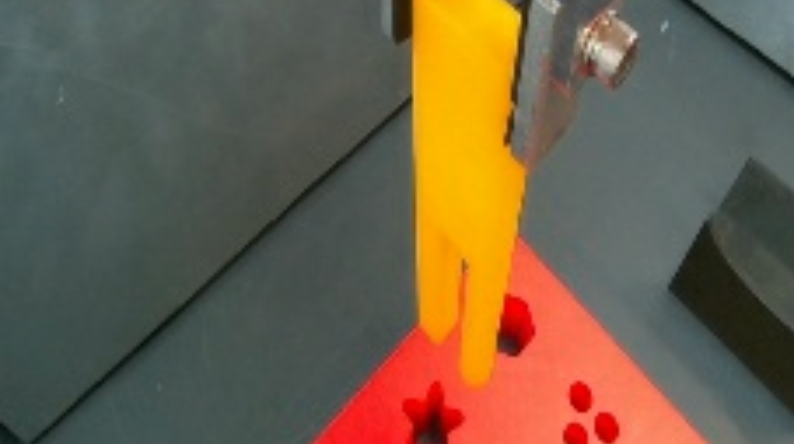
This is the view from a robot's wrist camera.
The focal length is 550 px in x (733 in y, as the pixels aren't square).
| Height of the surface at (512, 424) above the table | 2 in |
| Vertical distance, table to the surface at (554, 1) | 12 in |
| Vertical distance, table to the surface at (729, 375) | 0 in |
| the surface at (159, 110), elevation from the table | 3 in |
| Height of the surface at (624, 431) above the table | 2 in |
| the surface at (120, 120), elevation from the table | 3 in |
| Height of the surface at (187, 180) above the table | 2 in |
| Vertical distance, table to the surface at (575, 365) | 2 in |
